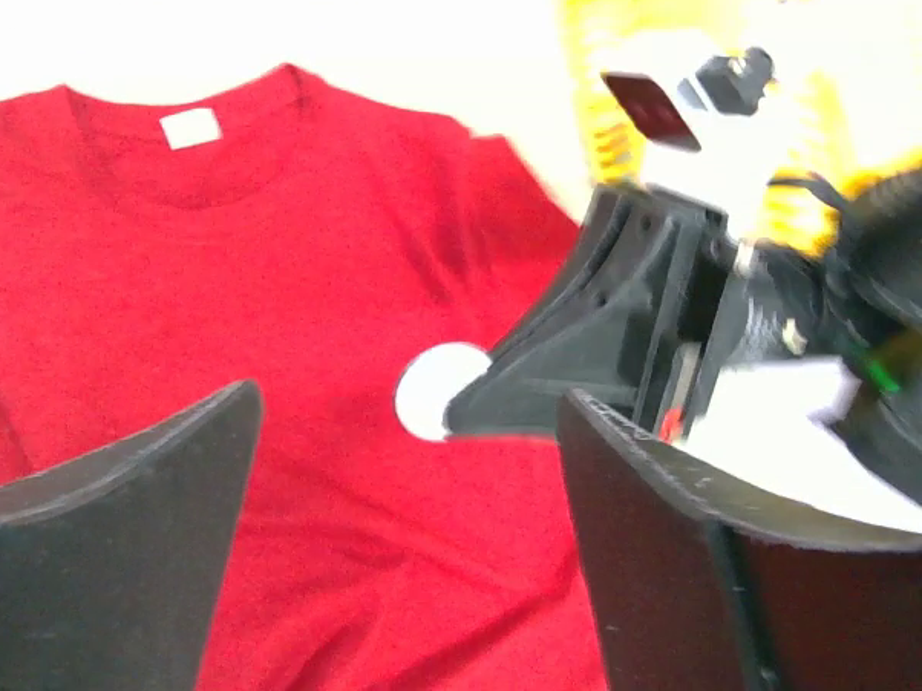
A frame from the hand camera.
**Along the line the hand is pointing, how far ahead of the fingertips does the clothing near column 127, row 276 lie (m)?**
0.164m

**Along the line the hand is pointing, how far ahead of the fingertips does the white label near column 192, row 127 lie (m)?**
0.263m

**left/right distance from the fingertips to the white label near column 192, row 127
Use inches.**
left: 6.0in

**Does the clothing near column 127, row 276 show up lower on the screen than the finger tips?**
no

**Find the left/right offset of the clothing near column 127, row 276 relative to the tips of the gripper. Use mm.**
left: 175mm

